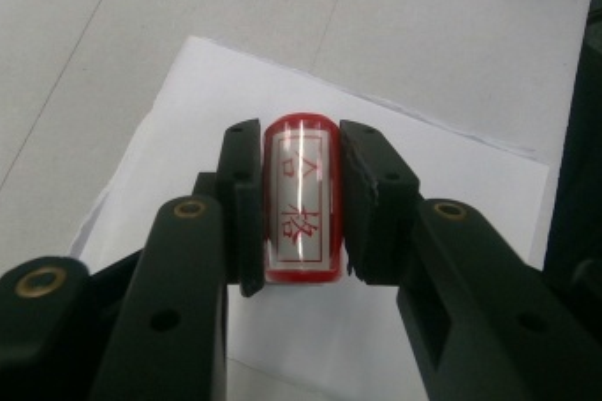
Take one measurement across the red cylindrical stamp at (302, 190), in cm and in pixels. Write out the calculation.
True span ≈ 4.7 cm
Edge pixels: (302, 113), (302, 282)
Apparent span = 282 - 113 = 169 px
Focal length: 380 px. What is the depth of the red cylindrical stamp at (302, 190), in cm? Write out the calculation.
Depth = focal length × true span / apparent span = 380 × 4.7 / 169 = 10.6 cm
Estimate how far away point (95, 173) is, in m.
0.141
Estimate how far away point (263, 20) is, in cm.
15.9
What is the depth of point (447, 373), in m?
0.065
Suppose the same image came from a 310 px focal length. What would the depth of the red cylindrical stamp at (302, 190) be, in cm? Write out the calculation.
Depth = focal length × true span / apparent span = 310 × 4.7 / 169 = 8.6 cm
